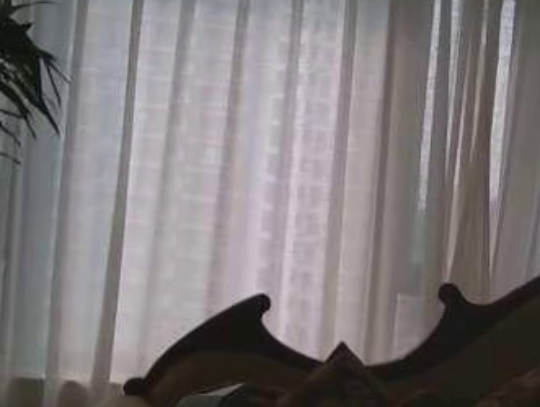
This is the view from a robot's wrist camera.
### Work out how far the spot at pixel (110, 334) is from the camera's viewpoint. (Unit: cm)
234.8 centimetres.

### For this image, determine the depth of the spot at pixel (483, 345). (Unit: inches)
69.7 inches.

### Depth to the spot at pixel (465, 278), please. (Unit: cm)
235.4 centimetres.

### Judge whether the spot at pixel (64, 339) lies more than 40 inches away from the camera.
Yes.

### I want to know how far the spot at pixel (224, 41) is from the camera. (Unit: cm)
242.6 centimetres.

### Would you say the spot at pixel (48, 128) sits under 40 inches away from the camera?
No.

